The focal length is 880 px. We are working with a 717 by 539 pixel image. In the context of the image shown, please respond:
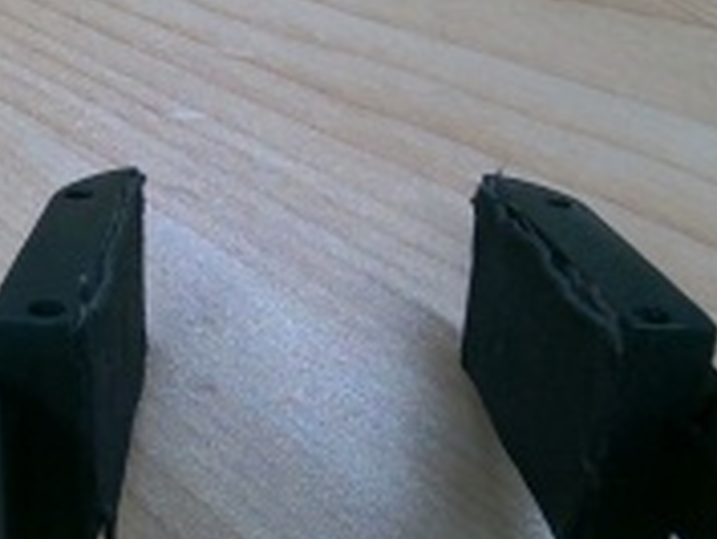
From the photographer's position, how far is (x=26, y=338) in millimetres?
66

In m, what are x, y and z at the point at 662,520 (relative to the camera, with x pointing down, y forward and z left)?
(0.020, 0.074, -0.024)

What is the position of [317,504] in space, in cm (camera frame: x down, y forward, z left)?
(2.6, 10.0, 0.5)

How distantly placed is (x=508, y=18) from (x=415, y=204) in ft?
0.14

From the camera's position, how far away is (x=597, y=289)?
7.4 cm

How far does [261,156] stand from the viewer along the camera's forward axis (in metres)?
0.12

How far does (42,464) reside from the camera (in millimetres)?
70

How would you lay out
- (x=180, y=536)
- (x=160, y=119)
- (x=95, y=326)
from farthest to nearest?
1. (x=160, y=119)
2. (x=180, y=536)
3. (x=95, y=326)

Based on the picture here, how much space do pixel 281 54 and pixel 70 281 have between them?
75 mm

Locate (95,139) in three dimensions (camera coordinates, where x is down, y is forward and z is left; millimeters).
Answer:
(-19, 123, 38)

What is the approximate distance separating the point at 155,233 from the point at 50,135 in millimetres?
23

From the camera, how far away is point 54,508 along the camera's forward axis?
0.236ft

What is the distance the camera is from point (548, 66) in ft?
0.47

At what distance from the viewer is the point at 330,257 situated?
0.386ft

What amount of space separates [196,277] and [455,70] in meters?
0.06

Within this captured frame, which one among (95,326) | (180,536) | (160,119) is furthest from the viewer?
(160,119)

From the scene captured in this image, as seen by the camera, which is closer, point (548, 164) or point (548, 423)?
point (548, 423)

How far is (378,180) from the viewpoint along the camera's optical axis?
0.13 metres

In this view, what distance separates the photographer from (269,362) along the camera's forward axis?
108 mm

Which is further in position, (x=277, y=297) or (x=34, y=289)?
(x=277, y=297)

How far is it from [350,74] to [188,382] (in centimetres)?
5.7

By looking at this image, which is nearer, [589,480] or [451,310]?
[589,480]

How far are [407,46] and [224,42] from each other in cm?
2.9
